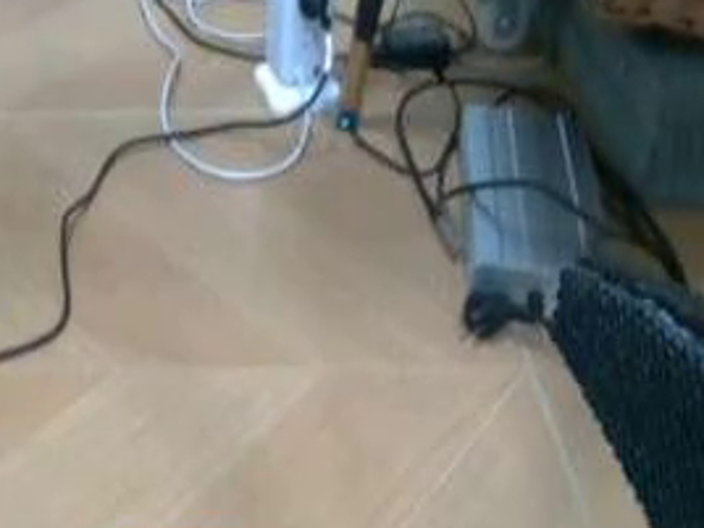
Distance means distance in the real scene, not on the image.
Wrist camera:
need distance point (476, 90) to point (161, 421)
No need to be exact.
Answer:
635 mm.
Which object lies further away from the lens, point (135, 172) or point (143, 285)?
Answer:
Point (135, 172).
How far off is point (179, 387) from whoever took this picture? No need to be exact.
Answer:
797 mm.
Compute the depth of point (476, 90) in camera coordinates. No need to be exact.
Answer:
1224 mm.
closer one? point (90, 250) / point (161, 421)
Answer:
Point (161, 421).
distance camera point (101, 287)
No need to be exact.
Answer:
876 mm.
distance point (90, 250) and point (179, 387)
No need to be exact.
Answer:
198 mm.
